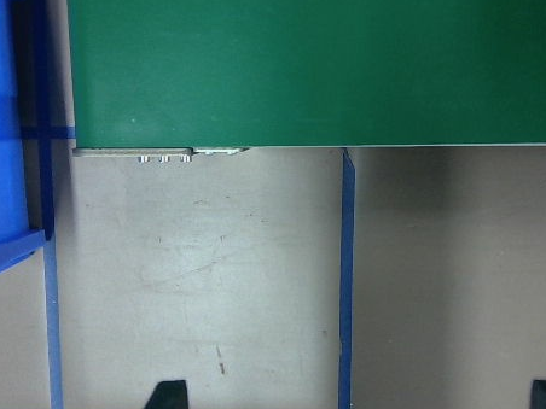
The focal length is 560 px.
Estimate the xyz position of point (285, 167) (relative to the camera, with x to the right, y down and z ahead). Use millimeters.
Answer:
(10, -30, 447)

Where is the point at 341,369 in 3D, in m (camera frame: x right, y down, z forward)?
(0.057, 0.138, 0.469)

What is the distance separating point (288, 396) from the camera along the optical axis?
0.476m

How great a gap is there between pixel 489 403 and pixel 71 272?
364mm

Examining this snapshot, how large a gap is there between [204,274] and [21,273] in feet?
0.491

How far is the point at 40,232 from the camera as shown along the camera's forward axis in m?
0.462

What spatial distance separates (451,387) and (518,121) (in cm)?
23.5

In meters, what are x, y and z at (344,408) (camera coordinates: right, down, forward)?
(0.061, 0.172, 0.474)

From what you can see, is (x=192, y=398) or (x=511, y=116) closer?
(x=511, y=116)

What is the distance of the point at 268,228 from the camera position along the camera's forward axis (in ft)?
1.495

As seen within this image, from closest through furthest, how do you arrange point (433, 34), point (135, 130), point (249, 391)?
point (433, 34) → point (135, 130) → point (249, 391)

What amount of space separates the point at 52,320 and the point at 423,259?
0.309 meters

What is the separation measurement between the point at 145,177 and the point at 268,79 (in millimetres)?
145

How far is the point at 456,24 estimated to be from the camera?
1.167 feet

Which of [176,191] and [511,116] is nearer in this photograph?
[511,116]

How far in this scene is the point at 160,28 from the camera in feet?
1.220

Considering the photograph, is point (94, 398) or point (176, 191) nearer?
point (176, 191)

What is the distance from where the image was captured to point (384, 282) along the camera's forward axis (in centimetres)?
45.5

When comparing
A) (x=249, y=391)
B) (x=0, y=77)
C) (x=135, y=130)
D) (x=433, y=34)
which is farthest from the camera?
(x=249, y=391)

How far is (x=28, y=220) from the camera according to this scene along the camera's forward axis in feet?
1.538

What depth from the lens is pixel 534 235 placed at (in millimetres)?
439

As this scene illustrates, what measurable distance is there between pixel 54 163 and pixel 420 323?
323 millimetres

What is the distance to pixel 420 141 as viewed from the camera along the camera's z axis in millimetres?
366
